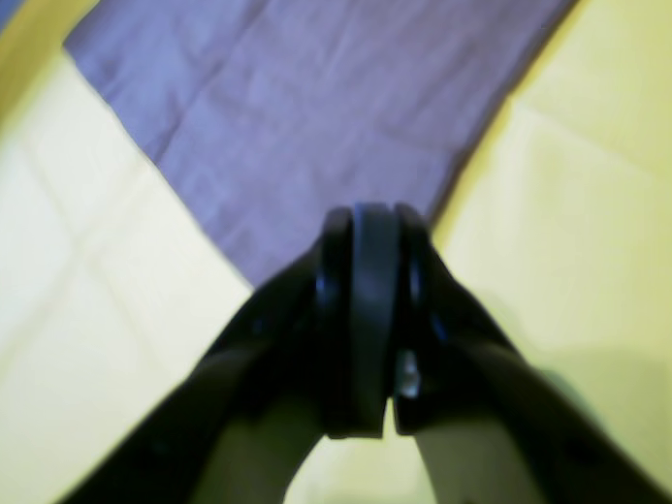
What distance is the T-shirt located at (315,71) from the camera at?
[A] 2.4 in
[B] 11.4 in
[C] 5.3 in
[B] 11.4 in
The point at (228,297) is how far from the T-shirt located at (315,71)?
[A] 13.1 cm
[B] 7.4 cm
[A] 13.1 cm
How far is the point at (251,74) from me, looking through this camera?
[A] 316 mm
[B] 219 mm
[A] 316 mm
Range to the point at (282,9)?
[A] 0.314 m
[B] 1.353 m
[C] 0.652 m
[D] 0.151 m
[A] 0.314 m
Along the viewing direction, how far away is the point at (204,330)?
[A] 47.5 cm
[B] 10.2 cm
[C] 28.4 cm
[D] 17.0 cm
[C] 28.4 cm
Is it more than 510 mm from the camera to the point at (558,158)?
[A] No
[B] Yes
[A] No
